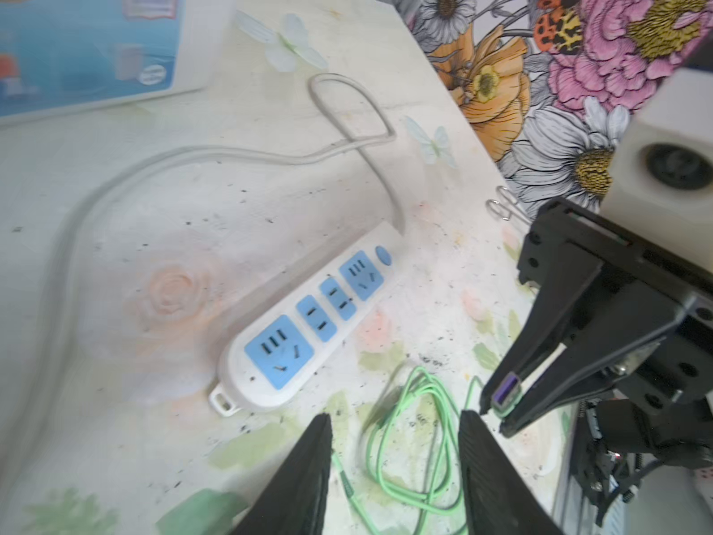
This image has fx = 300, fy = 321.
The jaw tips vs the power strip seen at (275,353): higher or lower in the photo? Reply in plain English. In the photo, the jaw tips appear lower than the power strip seen at (275,353).
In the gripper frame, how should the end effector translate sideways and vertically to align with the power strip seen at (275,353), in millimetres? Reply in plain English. The gripper should go 81 mm to the left and 52 mm down.
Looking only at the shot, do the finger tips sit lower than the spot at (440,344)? Yes.
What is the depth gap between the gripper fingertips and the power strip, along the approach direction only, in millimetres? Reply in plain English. The power strip: 88 mm.
